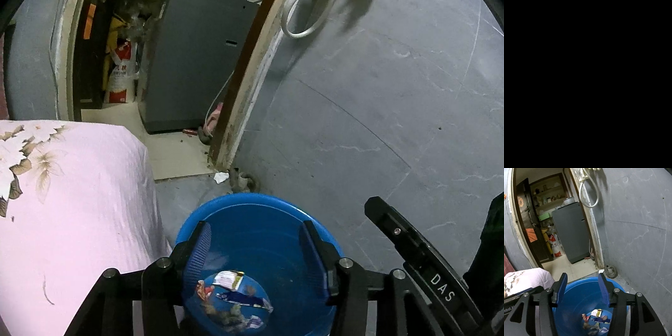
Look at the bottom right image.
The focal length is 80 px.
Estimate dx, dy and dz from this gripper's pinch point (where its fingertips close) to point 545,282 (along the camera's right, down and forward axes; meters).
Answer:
(-0.177, 0.098, 0.171)

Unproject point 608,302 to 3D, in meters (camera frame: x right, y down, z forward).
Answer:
(0.021, 0.049, 0.065)

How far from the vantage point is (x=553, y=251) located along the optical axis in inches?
61.63

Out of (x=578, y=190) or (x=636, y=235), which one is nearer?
(x=636, y=235)

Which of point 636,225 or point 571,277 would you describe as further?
point 571,277

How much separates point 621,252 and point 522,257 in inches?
37.64

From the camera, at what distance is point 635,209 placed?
1.121ft

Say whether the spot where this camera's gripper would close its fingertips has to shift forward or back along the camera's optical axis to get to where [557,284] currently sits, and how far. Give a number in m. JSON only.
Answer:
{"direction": "back", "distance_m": 0.041}

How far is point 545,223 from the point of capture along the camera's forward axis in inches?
60.43

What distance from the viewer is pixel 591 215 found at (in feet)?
2.291

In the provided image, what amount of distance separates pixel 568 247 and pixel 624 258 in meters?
0.774

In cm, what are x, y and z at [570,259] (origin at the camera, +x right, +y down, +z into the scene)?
(-26.8, 11.5, 120.9)

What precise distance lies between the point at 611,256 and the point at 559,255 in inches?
44.93

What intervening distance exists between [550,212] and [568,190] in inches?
27.75

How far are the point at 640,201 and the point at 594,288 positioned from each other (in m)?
0.497

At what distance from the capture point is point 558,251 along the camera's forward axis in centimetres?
158.4

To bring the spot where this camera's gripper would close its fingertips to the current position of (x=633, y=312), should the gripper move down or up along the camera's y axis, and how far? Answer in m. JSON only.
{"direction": "down", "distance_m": 0.021}

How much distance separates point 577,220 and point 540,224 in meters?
1.010

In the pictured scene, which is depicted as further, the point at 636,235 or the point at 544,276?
the point at 636,235

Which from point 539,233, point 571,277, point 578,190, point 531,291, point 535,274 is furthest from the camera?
point 539,233

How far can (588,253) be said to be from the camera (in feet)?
4.146

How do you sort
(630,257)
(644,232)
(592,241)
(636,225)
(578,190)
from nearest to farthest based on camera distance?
(644,232), (636,225), (630,257), (578,190), (592,241)

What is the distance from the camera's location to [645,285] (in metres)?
0.435

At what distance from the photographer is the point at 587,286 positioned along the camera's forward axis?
1.101ft

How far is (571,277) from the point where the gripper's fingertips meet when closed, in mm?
922

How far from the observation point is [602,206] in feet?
2.102

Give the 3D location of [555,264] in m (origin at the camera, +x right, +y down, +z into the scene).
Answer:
(-0.595, 0.222, 1.392)
